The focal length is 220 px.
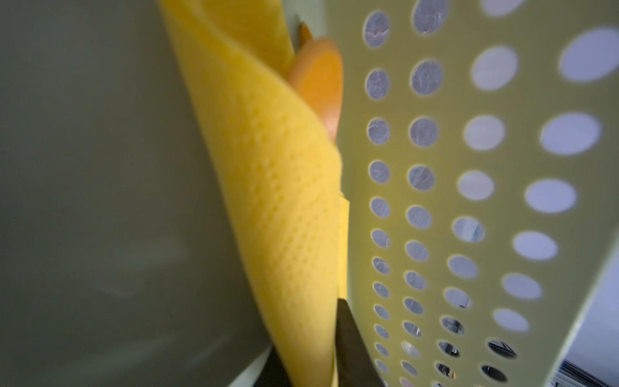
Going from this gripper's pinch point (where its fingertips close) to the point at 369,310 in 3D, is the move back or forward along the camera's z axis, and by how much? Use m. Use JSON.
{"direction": "forward", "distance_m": 0.018}

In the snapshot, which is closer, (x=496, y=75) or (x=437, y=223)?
(x=496, y=75)

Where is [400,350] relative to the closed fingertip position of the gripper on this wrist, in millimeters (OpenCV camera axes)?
(44, 23, 14)

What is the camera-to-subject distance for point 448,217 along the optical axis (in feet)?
0.221

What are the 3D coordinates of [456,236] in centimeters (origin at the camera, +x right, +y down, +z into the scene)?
(4.5, 1.3, 6.8)

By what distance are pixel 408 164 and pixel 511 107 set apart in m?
0.026

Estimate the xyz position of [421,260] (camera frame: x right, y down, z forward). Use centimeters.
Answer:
(3.9, 2.4, 8.0)

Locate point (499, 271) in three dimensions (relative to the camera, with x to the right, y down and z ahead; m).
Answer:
(0.054, 0.022, 0.064)

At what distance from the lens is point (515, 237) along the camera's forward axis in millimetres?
58

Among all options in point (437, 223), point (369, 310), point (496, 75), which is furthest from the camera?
point (369, 310)

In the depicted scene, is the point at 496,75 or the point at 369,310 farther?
the point at 369,310

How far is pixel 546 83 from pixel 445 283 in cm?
6.1

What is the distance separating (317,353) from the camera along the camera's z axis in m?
0.058

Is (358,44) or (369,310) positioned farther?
(369,310)

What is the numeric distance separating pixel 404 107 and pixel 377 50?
17mm

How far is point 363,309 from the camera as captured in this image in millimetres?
114

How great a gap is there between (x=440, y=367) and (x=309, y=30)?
136 millimetres

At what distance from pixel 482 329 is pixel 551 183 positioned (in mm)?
52

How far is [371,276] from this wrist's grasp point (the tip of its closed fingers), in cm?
3.1

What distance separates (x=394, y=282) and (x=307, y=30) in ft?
0.305

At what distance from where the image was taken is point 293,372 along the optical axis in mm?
57

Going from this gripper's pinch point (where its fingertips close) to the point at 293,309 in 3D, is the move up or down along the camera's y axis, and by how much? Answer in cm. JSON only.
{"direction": "up", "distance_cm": 2.4}

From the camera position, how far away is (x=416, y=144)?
0.214 ft

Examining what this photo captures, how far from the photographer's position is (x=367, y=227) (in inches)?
3.56

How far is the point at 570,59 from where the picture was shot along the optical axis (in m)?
0.042

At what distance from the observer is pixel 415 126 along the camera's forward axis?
0.063 meters

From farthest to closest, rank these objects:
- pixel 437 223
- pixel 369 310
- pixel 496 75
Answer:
1. pixel 369 310
2. pixel 437 223
3. pixel 496 75
